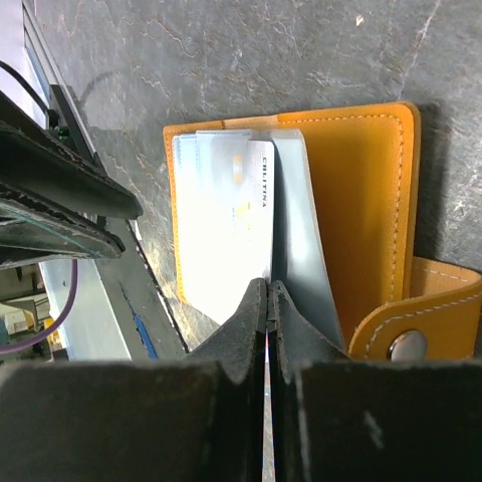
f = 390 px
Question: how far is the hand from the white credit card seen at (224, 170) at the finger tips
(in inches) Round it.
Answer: 2 in

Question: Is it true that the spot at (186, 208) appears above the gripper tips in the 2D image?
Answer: yes

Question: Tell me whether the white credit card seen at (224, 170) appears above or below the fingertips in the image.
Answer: above

